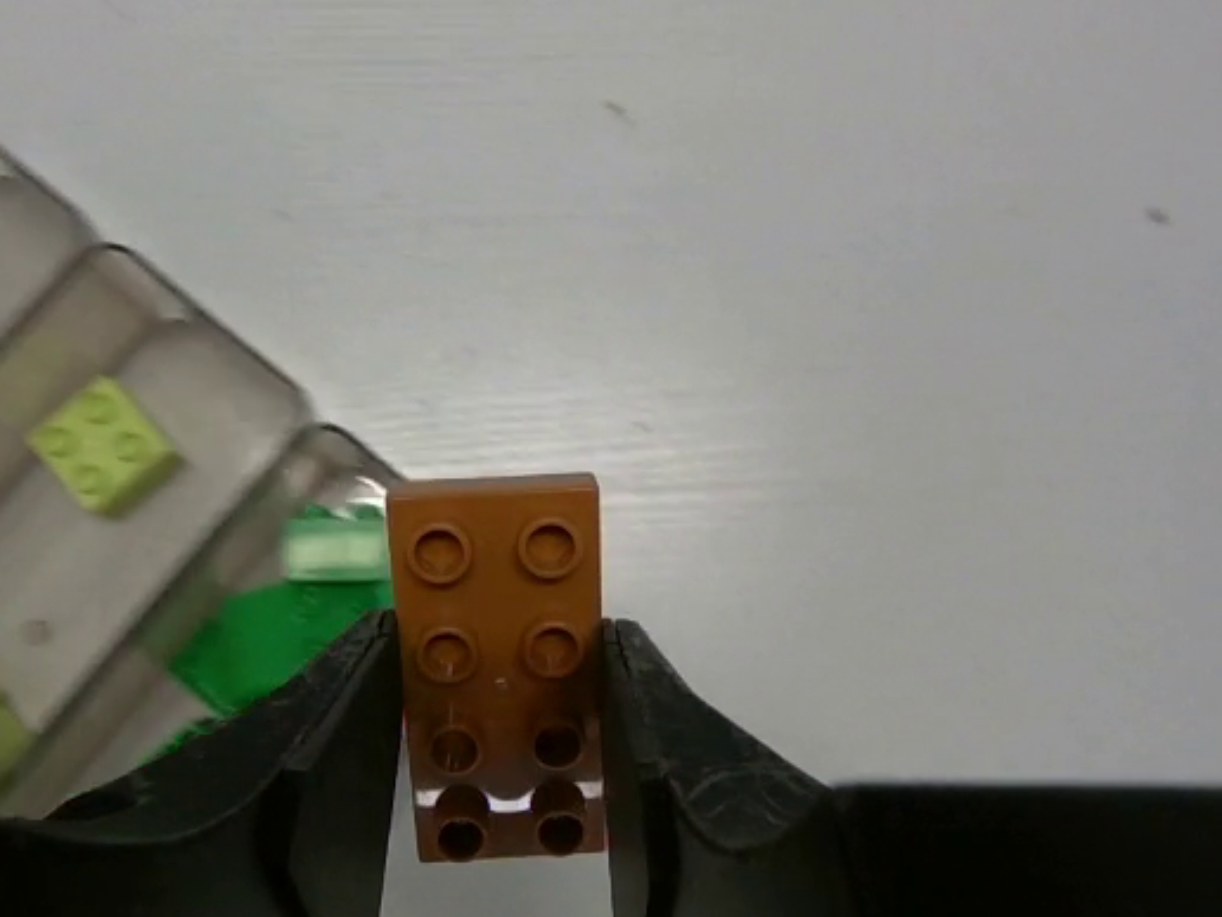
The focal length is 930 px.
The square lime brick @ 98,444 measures 0.032 m across.
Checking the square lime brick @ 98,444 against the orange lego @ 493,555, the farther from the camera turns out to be the square lime brick.
